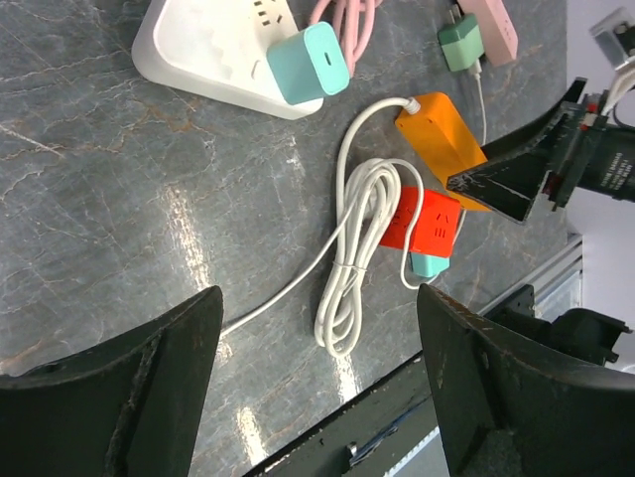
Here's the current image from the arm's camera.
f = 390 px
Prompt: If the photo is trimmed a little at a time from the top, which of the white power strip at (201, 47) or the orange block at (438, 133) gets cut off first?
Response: the white power strip

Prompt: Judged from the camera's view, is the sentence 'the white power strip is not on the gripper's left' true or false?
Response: false

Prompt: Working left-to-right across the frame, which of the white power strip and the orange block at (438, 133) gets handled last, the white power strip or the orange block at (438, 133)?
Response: the orange block

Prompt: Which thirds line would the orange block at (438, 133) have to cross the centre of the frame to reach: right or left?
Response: left

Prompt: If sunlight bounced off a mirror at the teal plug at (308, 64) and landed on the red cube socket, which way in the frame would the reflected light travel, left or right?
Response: right

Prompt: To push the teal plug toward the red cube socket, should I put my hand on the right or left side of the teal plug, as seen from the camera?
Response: left

